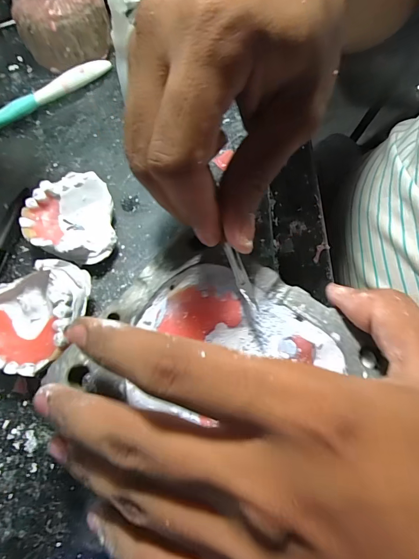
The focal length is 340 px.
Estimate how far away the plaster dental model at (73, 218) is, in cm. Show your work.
Opposite edges: (19, 218), (113, 218)
Physical size: about 6.2 cm
Size in the image = 113 - 19 = 94 px
Depth = focal length * physical size / size in the image = 340 * 6.2 / 94 = 22.4 cm
